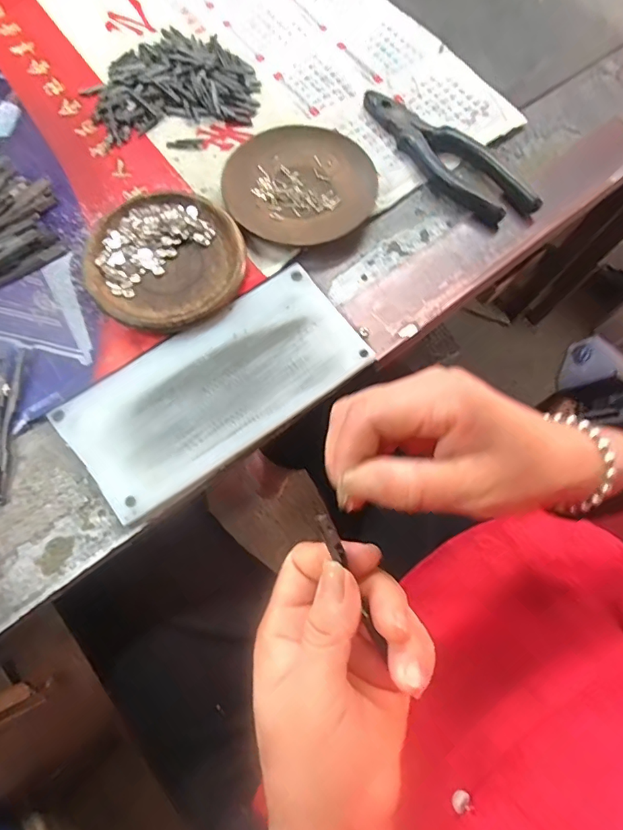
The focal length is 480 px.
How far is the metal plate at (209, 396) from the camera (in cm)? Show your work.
Opposite edges: (91, 475), (336, 307)
Real size parallel to the image plane ≈ 20.0 cm
Size in the image = sqrt((336 - 91)^2 + (475 - 307)^2) = 297 px
Depth = focal length * real size / size in the image = 480 * 20.0 / 297 = 32.3 cm
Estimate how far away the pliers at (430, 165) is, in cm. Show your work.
Opposite edges: (371, 91), (526, 218)
Real size parallel to the image plane ≈ 16.3 cm
Size in the image = sqrt((526 - 371)^2 + (218 - 91)^2) = 200 px
Depth = focal length * real size / size in the image = 480 * 16.3 / 200 = 39.1 cm
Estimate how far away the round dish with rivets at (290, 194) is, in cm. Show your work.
Opposite edges: (220, 186), (378, 186)
Real size parallel to the image plane ≈ 12.4 cm
Size in the image = 378 - 220 = 158 px
Depth = focal length * real size / size in the image = 480 * 12.4 / 158 = 37.7 cm
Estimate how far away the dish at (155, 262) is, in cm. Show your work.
Opposite edges: (82, 262), (246, 262)
Real size parallel to the image plane ≈ 11.9 cm
Size in the image = 246 - 82 = 164 px
Depth = focal length * real size / size in the image = 480 * 11.9 / 164 = 34.8 cm
